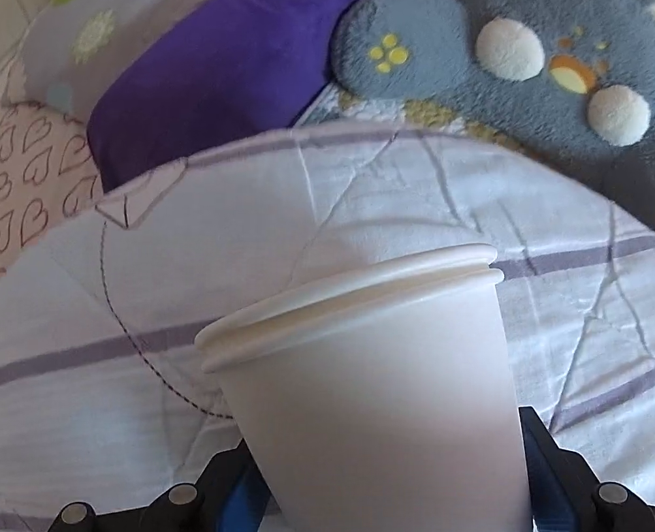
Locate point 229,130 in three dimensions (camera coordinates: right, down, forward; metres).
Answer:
(-0.108, -0.146, 0.409)

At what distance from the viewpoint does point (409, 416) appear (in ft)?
0.211

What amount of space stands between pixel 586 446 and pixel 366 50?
526 mm

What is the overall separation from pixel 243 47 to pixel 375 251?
362 millimetres

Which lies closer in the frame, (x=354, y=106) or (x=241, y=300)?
(x=241, y=300)

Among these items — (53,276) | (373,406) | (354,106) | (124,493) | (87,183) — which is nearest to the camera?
(373,406)

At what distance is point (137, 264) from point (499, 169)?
0.150m

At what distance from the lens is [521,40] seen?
1.424 ft

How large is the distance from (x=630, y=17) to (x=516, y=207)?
0.505 m

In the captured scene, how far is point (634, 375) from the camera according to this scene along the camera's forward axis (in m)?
0.125

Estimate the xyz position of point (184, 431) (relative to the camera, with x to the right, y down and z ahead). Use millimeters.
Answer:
(-49, 53, 120)

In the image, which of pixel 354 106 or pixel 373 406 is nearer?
pixel 373 406

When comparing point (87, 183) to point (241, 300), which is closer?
point (241, 300)

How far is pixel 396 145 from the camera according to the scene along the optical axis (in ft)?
0.525

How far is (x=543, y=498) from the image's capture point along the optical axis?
7.1 cm

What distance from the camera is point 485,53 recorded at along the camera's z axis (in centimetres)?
47.0

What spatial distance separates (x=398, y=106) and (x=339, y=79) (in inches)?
3.84

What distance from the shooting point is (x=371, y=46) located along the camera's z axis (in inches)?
19.23

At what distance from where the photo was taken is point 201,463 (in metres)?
0.116

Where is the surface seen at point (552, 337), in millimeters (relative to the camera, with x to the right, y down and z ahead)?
(83, 25, 131)

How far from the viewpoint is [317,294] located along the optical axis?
0.069m

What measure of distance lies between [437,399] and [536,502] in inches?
1.81

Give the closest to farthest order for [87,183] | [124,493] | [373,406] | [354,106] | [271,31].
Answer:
[373,406] → [124,493] → [271,31] → [354,106] → [87,183]
